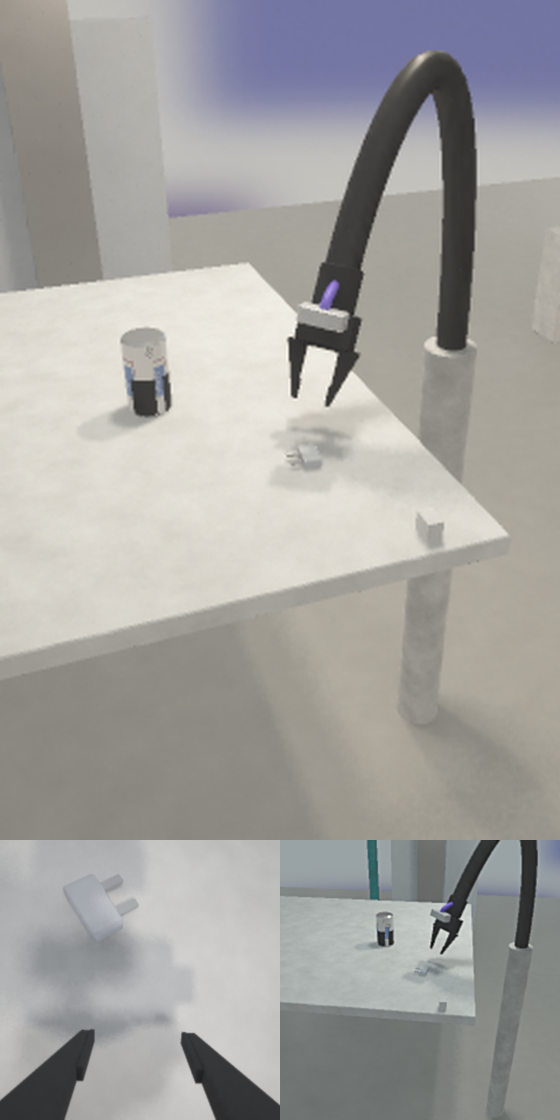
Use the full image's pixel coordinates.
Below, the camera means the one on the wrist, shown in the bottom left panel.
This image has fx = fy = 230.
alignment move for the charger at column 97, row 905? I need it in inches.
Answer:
1.0 to the left, 2.5 up
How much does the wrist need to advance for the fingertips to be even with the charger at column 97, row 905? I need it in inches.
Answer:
2.3
